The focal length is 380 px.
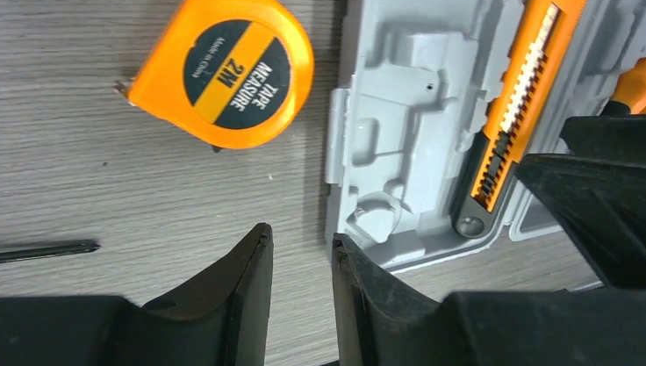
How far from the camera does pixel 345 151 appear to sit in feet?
0.607

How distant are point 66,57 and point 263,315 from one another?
0.376ft

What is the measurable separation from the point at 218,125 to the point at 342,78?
2.45 inches

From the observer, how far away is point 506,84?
194 mm

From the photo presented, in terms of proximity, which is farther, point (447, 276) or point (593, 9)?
point (447, 276)

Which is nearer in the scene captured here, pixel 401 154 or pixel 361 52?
pixel 361 52

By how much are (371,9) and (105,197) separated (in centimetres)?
14.1

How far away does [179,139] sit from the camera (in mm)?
163

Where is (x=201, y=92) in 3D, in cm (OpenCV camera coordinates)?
(-4.4, -3.3, 13.7)

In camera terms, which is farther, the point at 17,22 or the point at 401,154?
the point at 401,154

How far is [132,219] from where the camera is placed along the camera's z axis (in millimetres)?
173

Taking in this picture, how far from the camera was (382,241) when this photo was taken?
0.227 meters

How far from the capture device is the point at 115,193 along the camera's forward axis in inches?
6.43

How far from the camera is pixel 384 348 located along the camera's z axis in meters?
0.051

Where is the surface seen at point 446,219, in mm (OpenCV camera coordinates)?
(80, 24, 249)

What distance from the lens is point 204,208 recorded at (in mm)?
184

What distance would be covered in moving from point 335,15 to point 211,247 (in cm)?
12.9
